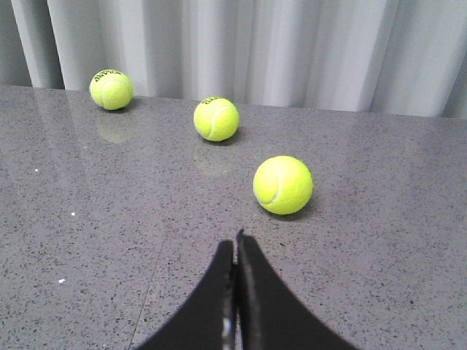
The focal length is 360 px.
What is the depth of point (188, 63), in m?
0.67
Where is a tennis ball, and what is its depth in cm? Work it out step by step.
Location: (282, 182)
Edges: (253, 185), (312, 185)
Size in pixels = 312 − 253 = 59 px
Actual size ≈ 6.5 cm
Distance from the camera = focal length × actual size / size in pixels = 360 × 6.5 / 59 = 39.7 cm
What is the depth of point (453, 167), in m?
0.52
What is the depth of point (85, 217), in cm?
39.5
